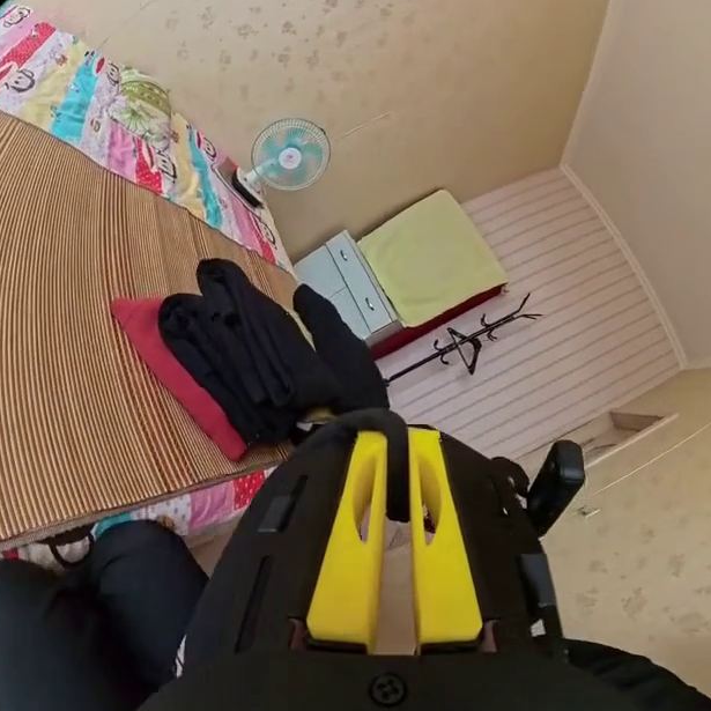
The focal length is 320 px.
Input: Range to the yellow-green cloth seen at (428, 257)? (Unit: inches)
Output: I'd say 109.2 in.
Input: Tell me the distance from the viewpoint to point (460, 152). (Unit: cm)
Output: 245.5 cm, roughly.
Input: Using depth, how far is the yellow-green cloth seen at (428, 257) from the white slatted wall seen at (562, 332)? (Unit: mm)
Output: About 1390 mm apart.
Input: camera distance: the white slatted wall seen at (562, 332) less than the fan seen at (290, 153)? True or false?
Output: false
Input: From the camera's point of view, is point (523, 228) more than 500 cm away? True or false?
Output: false
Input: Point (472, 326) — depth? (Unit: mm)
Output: Maybe 2846 mm.
